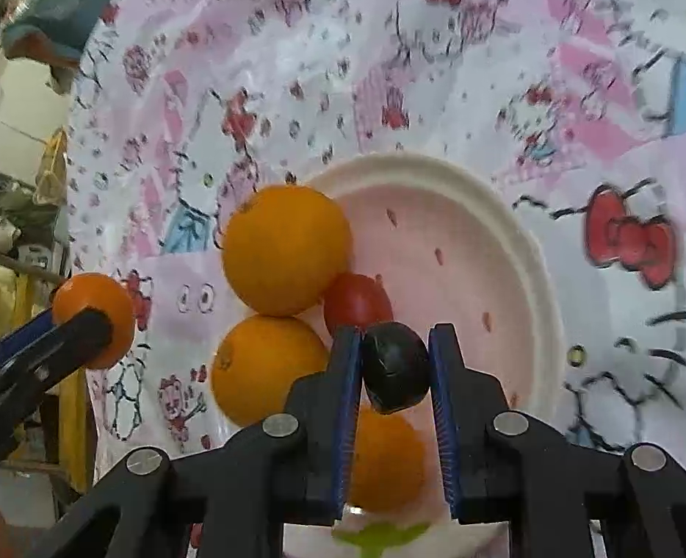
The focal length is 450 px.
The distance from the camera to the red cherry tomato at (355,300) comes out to 20.1 cm.
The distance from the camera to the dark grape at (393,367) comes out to 11.6 cm.
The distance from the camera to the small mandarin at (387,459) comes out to 16.8 cm.
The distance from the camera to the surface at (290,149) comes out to 26.6 cm.
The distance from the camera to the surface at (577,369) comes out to 14.4 cm.
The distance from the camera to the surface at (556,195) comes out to 16.5 cm.
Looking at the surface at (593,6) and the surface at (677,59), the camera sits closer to the surface at (677,59).
